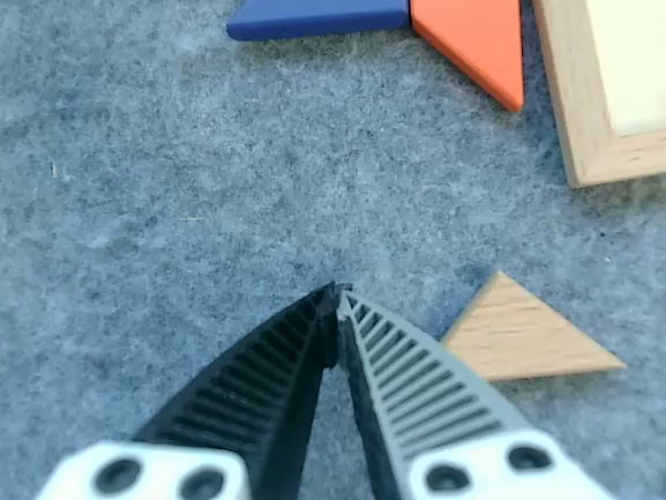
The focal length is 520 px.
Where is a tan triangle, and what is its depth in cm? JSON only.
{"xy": [507, 335], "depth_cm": 11.6}
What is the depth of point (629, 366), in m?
0.119
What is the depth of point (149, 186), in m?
0.136
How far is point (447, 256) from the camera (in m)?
0.125
